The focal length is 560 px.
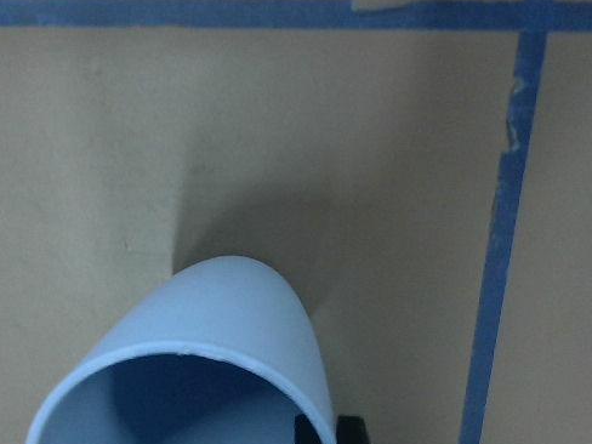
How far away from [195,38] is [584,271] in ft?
0.617

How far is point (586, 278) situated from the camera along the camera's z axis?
243 millimetres

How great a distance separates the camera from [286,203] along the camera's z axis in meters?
0.236

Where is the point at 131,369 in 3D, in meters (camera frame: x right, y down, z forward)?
(-0.058, 0.052, 0.196)

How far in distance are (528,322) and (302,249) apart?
0.346ft

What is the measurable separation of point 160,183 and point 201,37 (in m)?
0.061

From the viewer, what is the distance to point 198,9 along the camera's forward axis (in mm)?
216

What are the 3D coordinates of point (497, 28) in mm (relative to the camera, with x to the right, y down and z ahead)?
(76, -73, 217)

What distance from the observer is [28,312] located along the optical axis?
0.250 meters

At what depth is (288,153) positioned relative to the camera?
230 millimetres

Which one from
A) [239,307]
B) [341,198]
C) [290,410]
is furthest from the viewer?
[341,198]

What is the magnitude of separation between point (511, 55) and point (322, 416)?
159 mm

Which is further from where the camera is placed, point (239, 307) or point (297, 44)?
point (297, 44)

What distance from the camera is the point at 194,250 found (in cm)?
24.2

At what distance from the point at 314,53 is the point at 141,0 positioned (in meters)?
0.069

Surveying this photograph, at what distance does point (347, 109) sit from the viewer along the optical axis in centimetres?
22.5

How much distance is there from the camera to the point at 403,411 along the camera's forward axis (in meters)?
0.261

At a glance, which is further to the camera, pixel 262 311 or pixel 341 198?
pixel 341 198

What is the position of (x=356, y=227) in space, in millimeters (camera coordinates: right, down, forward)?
(25, 2, 238)

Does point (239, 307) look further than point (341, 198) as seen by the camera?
No

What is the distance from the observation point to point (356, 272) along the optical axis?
0.797 ft

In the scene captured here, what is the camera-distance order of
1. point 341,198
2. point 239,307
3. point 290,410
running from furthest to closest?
point 341,198, point 290,410, point 239,307

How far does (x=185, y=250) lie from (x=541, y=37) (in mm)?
165
